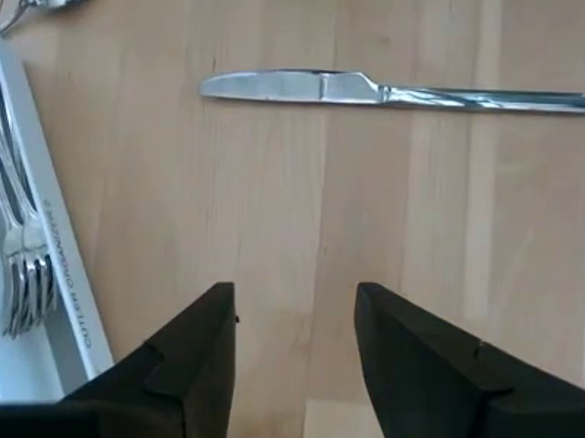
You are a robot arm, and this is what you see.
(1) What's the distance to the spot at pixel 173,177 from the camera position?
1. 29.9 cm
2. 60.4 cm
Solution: 1. 29.9 cm
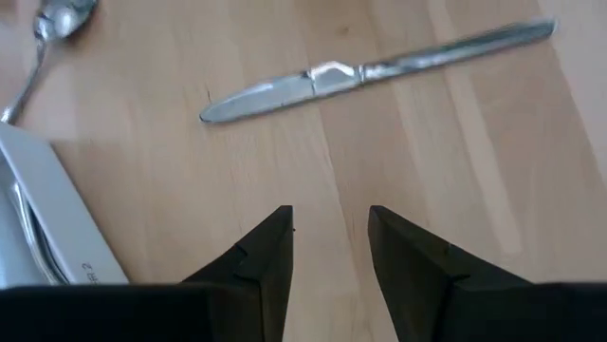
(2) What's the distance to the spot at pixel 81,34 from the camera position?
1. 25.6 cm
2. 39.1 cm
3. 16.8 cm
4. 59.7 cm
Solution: 1. 25.6 cm
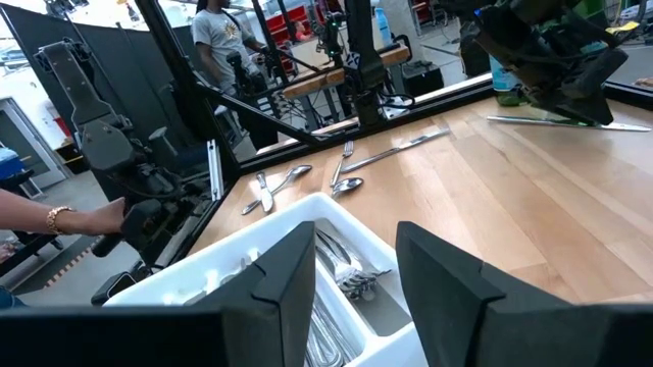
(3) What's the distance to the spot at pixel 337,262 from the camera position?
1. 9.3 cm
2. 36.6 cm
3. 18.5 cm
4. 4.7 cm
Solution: 2. 36.6 cm
